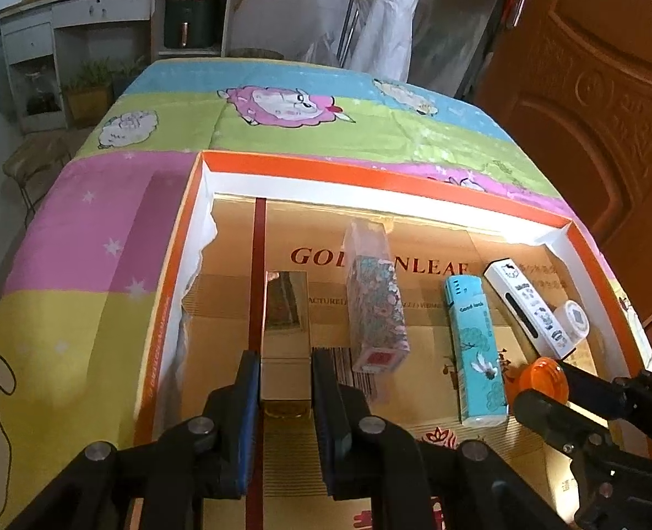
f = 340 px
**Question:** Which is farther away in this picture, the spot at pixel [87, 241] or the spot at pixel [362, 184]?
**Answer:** the spot at pixel [362, 184]

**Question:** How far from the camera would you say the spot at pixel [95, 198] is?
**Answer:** 17.2 cm

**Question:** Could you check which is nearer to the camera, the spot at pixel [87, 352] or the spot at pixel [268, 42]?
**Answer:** the spot at pixel [87, 352]

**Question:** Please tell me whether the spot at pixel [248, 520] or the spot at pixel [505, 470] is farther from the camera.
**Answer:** the spot at pixel [248, 520]

